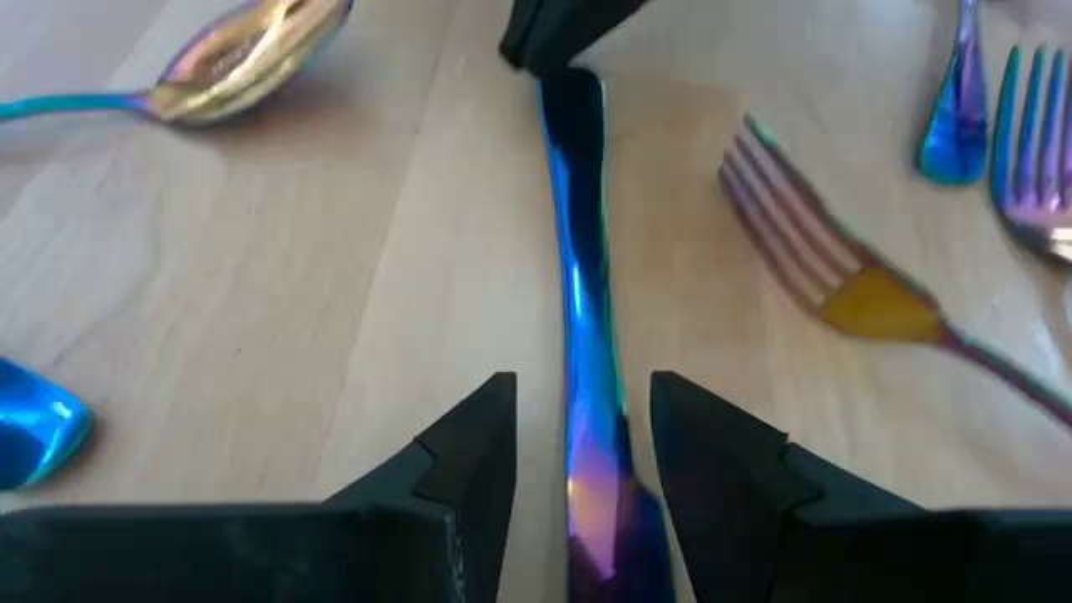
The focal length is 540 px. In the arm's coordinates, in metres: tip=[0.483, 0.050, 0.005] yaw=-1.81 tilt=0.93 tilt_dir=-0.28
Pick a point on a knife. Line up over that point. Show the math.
Knife: at (577, 287)
Spot straight below the gripper: (590, 401)
Gap right in the image ~ -0.002 m
Gap up in the image ~ 0.028 m
Image right, in the arm's axes = (cos(yaw), sin(yaw)) = (cos(-1.81), sin(-1.81)) = (-0.237, -0.972)
Image up, in the arm's axes = (-sin(yaw), cos(yaw)) = (0.972, -0.237)
Move = gap right * image right + gap up * image up = -0.002 * (-0.237, -0.972) + 0.028 * (0.972, -0.237) = (0.028, -0.005) m
New position = tip + move = (0.483, 0.050) + (0.028, -0.005) = (0.511, 0.045) m
Distance to move = sqrt(0.028**2 + (-0.005)**2) = 0.028 m
Lined up before moving (within 0.02 m)? 0.028 >= 0.02, so no
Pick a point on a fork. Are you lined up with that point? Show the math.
Fork: at (840, 287)
Spot straight below the gripper: (590, 401)
Gap right in the image ~ 0.056 m
Gap up in the image ~ 0.026 m
Image right, in the arm's axes = (cos(yaw), sin(yaw)) = (cos(-1.81), sin(-1.81)) = (-0.237, -0.972)
Image up, in the arm's axes = (-sin(yaw), cos(yaw)) = (0.972, -0.237)
Move = gap right * image right + gap up * image up = 0.056 * (-0.237, -0.972) + 0.026 * (0.972, -0.237) = (0.012, -0.061) m
New position = tip + move = (0.483, 0.050) + (0.012, -0.061) = (0.495, -0.011) m
Distance to move = sqrt(0.012**2 + (-0.061)**2) = 0.062 m
Lined up (within 0.02 m)? 0.062 >= 0.02, so no
